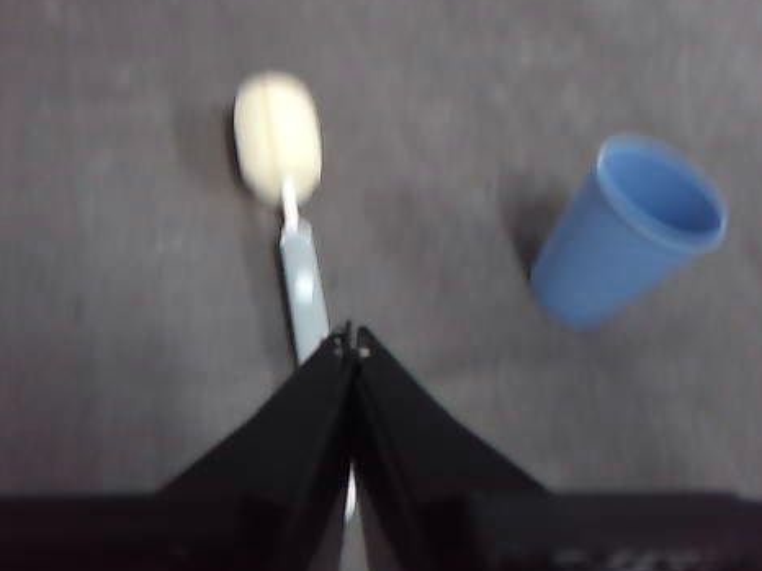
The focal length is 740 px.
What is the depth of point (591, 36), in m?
0.80
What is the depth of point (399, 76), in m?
0.63
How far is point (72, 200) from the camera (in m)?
0.43
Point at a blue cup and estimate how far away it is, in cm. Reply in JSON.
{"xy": [638, 224], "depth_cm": 40.5}
